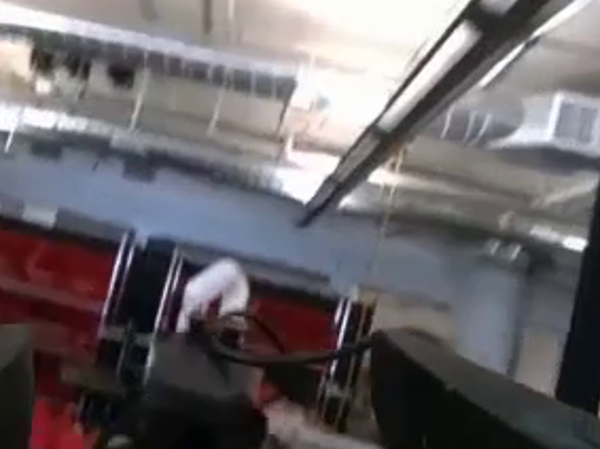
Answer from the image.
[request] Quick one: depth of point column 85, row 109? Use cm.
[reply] 468.2 centimetres from the camera.
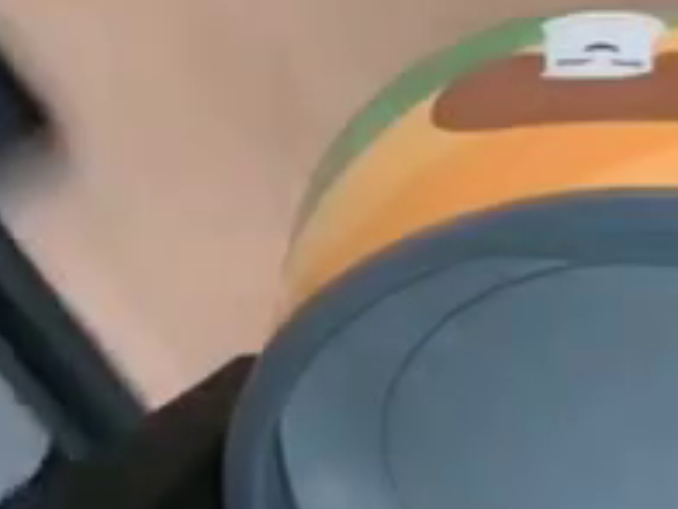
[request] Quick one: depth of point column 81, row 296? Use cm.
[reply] 17.8 centimetres from the camera.
